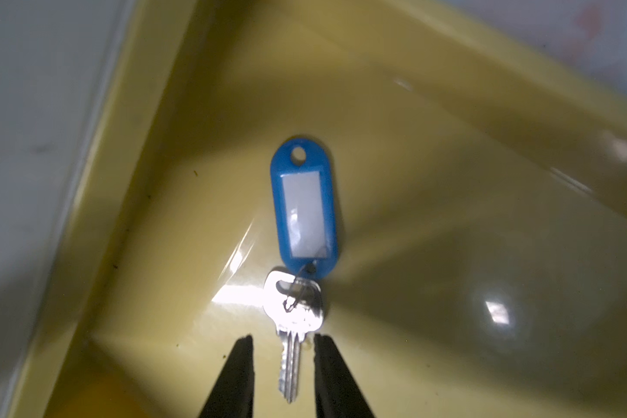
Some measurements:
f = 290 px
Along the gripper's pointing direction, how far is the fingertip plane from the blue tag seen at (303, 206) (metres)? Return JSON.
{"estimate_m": 0.029}

